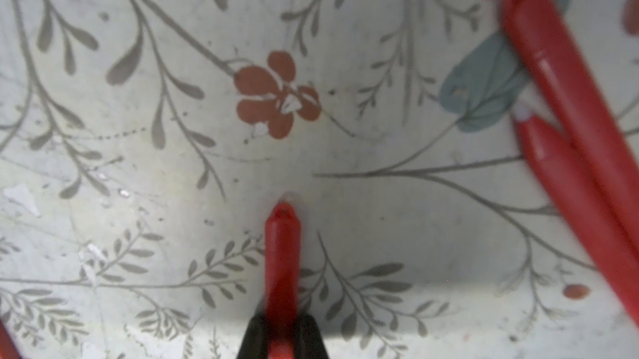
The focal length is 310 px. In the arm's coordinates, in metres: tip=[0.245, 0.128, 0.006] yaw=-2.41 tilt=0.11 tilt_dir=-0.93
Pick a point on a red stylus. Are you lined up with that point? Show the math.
Red stylus: pixel (559, 169)
Spot straight below the gripper: (288, 334)
Error right in the image ≈ 0.063 m
Error up in the image ≈ 0.054 m
Image right, in the arm's axes = (cos(yaw), sin(yaw)) = (cos(-2.41), sin(-2.41)) = (-0.744, -0.668)
Image up, in the arm's axes = (-sin(yaw), cos(yaw)) = (0.668, -0.744)
Move = error right * image right + error up * image up = 0.063 * (-0.744, -0.668) + 0.054 * (0.668, -0.744) = (-0.011, -0.082) m
Target = tip + move = (0.245, 0.128) + (-0.011, -0.082) = (0.234, 0.046) m
Length of the move = sqrt((-0.011)^2 + (-0.082)^2) = 0.083 m
Lined up (within 0.02 m)? 0.083 >= 0.02, so no
